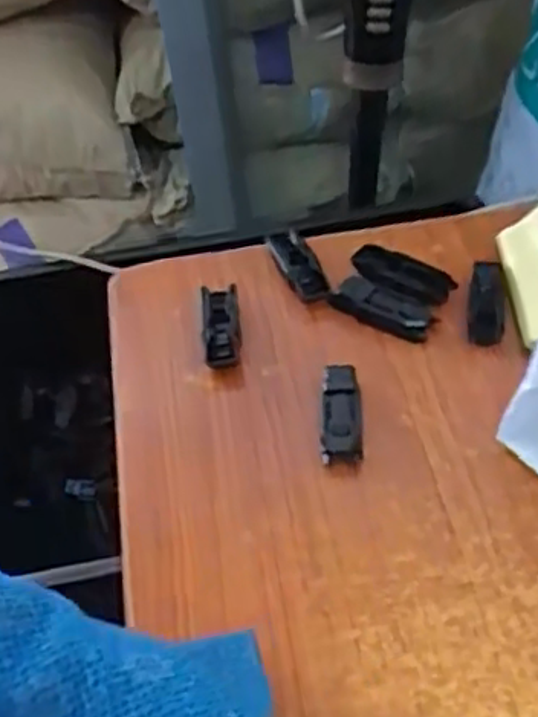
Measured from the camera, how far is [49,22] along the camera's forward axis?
117.3 centimetres

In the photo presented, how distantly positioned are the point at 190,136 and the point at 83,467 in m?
0.56

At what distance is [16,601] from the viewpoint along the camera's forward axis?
0.30m

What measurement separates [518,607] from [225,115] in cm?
104.9

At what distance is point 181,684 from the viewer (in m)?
0.29

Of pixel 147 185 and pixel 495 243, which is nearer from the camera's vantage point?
pixel 495 243

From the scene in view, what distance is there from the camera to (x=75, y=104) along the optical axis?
128.9 centimetres

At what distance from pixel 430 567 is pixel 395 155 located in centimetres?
105.2

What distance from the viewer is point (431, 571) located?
0.39 m

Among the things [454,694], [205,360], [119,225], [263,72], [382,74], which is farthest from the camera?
[119,225]

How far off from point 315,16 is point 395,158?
0.24 metres

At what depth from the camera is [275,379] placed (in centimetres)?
47.9

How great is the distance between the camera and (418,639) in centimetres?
36.7

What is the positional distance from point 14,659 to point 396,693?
15.9 cm

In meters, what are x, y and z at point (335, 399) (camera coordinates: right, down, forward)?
(0.035, 0.022, 0.450)

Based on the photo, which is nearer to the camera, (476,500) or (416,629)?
(416,629)

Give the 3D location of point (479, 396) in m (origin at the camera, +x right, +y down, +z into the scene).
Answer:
(0.118, 0.021, 0.470)

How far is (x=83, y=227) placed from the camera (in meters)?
1.35

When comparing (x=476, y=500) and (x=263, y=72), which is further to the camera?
(x=263, y=72)

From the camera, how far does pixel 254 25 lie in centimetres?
117.7

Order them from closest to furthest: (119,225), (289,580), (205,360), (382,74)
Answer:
1. (289,580)
2. (205,360)
3. (382,74)
4. (119,225)

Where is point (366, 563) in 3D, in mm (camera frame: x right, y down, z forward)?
(46, 96, 395)

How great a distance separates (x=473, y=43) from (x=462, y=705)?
43.02 inches
